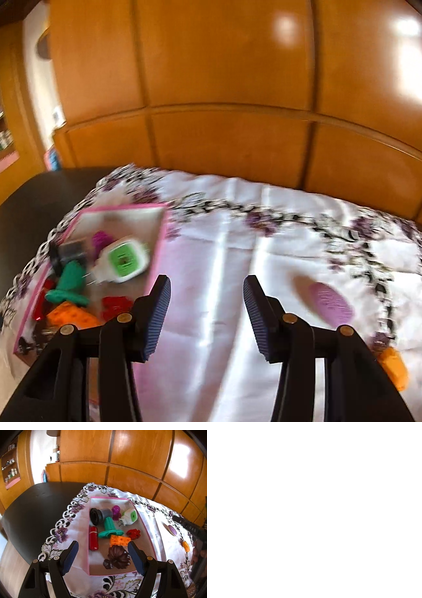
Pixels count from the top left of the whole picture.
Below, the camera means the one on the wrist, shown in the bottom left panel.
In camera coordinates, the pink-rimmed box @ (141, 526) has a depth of 26.6 cm.
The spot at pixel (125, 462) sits 38.3 cm from the camera.
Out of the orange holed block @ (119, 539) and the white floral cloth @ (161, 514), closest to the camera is the orange holed block.
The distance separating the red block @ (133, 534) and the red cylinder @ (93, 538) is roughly 12.8 cm.
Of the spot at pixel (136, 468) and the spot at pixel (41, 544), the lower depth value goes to the spot at pixel (41, 544).
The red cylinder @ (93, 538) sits 20.9 cm from the camera.
